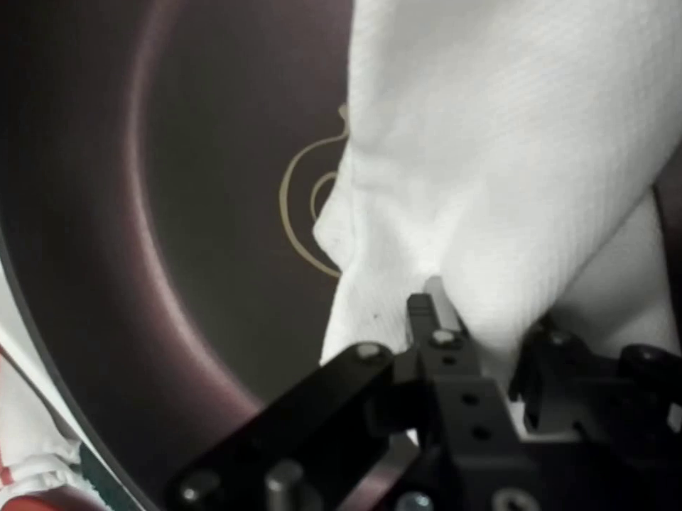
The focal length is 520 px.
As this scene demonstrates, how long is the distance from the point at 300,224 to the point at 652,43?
147 millimetres

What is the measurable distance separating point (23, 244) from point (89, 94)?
0.075 m

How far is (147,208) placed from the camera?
0.264m

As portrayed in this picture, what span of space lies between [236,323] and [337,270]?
0.223 feet

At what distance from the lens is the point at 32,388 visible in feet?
1.342

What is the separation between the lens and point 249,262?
0.245 metres

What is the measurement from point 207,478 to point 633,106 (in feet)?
0.372

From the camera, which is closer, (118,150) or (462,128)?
(462,128)

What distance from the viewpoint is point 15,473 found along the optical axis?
37.5 cm

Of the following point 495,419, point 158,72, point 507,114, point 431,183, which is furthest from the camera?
point 158,72

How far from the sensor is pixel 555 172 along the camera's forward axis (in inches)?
4.79

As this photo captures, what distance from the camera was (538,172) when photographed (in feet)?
0.409

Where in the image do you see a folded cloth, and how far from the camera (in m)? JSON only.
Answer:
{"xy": [19, 416], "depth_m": 0.384}

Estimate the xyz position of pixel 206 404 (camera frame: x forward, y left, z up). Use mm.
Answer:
(260, 66, -73)

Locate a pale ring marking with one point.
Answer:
(283, 196)

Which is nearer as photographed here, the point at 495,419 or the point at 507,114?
the point at 495,419

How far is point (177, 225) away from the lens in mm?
260

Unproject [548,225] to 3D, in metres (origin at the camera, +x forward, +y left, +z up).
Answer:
(0.123, -0.050, 0.007)

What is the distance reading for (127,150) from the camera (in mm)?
257
